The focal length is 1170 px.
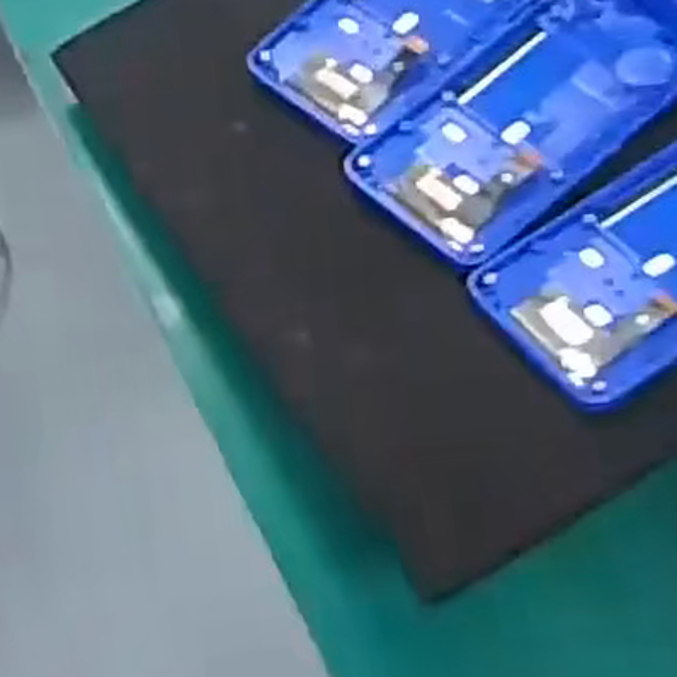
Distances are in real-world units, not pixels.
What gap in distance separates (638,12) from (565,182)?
0.106m

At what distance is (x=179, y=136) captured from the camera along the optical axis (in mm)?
562

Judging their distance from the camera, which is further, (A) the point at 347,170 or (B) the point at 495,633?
(A) the point at 347,170

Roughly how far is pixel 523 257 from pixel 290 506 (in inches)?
5.75

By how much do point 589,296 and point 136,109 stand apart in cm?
24.4

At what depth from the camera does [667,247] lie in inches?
18.99

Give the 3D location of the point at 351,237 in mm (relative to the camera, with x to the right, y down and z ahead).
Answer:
(6, -43, 502)

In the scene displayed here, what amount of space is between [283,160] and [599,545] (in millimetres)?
222

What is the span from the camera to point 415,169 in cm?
52.0

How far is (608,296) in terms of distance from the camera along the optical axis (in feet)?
1.539

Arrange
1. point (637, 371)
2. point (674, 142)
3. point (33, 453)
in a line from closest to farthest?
point (637, 371) < point (674, 142) < point (33, 453)

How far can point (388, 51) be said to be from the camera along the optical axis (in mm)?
561

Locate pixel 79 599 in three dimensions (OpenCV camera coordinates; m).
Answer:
(-0.278, 0.281, 1.236)

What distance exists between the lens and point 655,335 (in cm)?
45.8

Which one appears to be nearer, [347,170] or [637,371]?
[637,371]

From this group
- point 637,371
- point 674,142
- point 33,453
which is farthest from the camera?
point 33,453

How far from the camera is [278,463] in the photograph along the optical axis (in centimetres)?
51.5

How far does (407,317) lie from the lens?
0.481 meters

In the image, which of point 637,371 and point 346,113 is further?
point 346,113

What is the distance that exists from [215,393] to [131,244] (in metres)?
0.096

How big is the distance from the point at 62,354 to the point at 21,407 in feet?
0.254

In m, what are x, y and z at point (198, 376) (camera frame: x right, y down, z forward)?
(-0.066, 0.018, 0.549)

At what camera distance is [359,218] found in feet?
1.661
